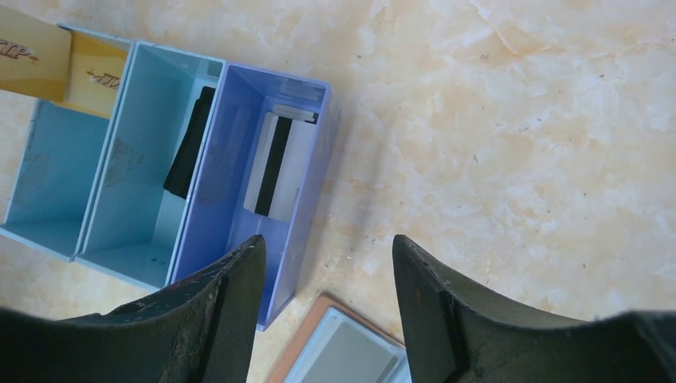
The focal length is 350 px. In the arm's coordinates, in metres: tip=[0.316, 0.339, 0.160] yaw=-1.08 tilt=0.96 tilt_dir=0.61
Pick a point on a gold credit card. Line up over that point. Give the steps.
Gold credit card: at (33, 40)
Spot straight below the gripper: (361, 232)
Error right in the picture ≈ -0.216 m
Error up in the picture ≈ 0.133 m
Picture right, in the arm's axes = (cos(yaw), sin(yaw)) = (cos(-1.08), sin(-1.08)) = (0.471, -0.882)
Picture up, in the arm's axes = (-sin(yaw), cos(yaw)) = (0.882, 0.471)
Move = error right × picture right + error up × picture up = -0.216 × (0.471, -0.882) + 0.133 × (0.882, 0.471) = (0.016, 0.253) m
New position = tip + move = (0.316, 0.339) + (0.016, 0.253) = (0.332, 0.592) m
Length of the move = √(0.016² + 0.253²) = 0.254 m
Already lined up (within 0.02 m)? 0.254 ≥ 0.02, so no
